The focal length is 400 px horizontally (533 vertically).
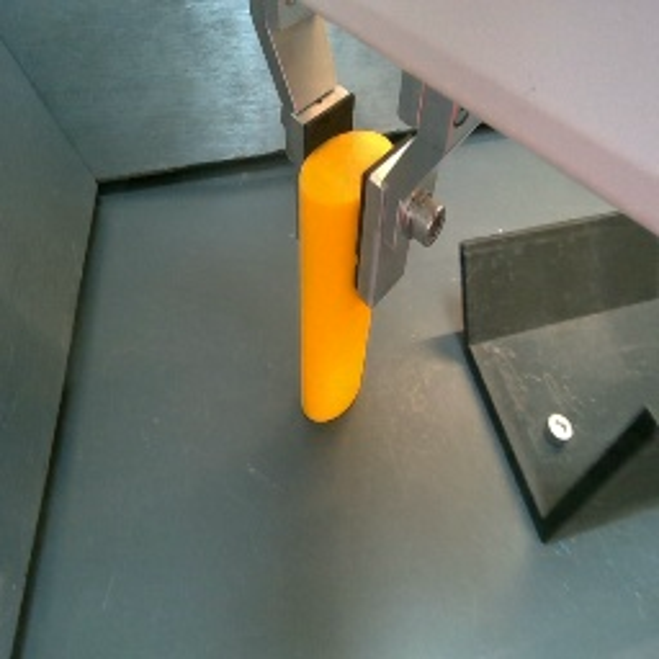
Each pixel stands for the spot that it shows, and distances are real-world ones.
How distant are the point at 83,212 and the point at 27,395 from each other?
10.6cm

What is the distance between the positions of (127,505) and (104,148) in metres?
0.189

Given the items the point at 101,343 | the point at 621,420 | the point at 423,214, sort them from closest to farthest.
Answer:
1. the point at 423,214
2. the point at 621,420
3. the point at 101,343

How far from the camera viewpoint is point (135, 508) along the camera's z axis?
6.94 inches

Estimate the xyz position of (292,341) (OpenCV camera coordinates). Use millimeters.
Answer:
(-16, 4, 221)

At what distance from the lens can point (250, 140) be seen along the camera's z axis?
0.937ft

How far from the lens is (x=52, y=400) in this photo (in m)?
0.190

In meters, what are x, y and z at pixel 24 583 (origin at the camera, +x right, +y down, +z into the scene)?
(-0.115, 0.073, 0.155)

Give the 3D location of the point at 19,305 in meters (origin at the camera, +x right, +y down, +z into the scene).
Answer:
(-0.148, -0.010, 0.195)

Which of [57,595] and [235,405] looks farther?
[235,405]

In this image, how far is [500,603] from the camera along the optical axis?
16.0 cm

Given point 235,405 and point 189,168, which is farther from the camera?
point 189,168

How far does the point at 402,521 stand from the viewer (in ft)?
0.573

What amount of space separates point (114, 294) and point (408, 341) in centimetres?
17.1

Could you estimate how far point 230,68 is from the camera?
0.915 ft

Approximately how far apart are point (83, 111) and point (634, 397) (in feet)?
1.146

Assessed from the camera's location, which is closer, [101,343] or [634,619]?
[634,619]

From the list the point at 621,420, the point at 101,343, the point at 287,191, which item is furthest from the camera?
the point at 287,191

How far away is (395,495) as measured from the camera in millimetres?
180

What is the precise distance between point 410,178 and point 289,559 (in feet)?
0.403

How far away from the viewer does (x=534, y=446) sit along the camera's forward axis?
0.184m

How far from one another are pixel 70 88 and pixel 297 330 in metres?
0.200

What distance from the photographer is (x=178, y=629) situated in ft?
0.506
